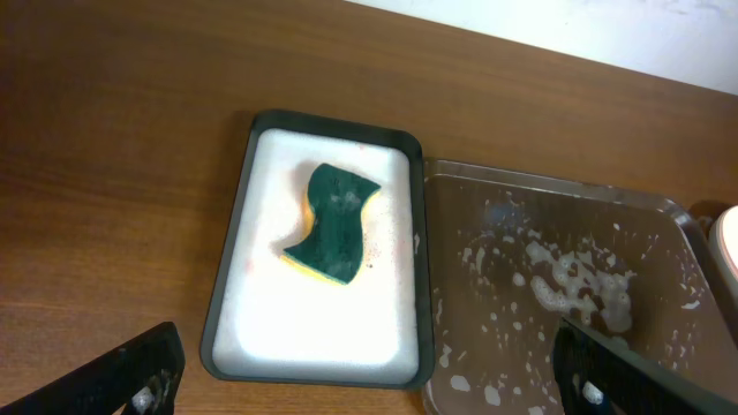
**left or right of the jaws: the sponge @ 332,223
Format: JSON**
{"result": "left"}

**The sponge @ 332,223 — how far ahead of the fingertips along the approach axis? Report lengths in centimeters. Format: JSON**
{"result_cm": 24.6}

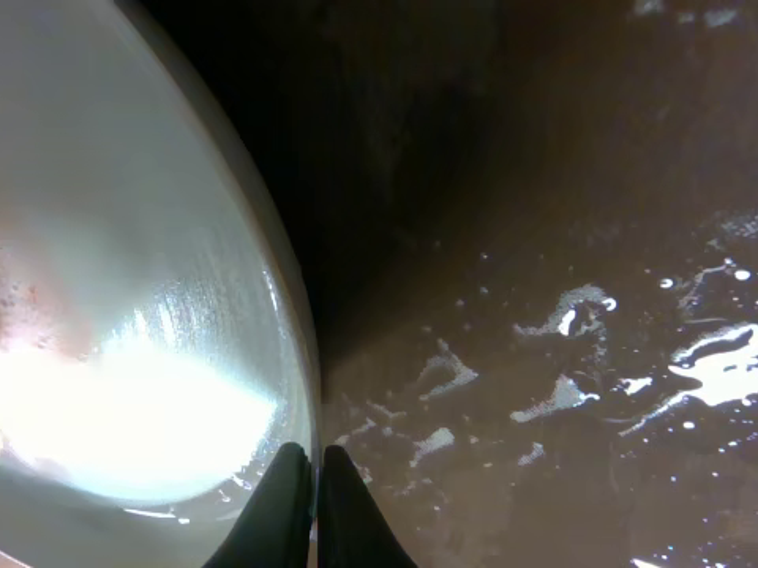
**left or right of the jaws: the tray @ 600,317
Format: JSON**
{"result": "right"}

